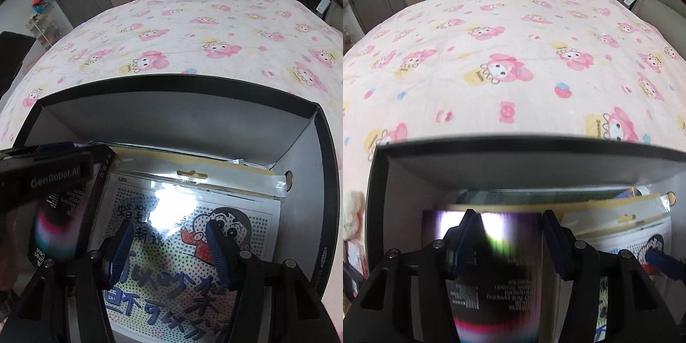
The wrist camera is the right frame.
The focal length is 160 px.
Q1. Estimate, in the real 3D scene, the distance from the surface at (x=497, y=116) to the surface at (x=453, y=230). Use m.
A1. Around 0.149m, point to point.

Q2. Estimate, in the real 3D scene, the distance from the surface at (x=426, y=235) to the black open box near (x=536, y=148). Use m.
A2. Around 0.116m, point to point.

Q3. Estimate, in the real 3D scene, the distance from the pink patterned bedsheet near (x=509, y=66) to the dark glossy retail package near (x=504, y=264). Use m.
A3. Around 0.265m, point to point.

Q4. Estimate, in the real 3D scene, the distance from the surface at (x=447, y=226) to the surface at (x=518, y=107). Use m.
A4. Around 0.162m, point to point.

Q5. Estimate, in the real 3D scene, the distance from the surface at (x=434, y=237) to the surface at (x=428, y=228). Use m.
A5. Around 0.010m, point to point.

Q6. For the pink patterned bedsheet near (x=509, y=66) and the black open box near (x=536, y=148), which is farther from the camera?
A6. The pink patterned bedsheet is deeper.

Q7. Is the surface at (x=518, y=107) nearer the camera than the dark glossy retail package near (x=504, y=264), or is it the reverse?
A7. The dark glossy retail package near (x=504, y=264) is closer.

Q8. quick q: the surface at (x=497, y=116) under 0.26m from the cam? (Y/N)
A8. Y.

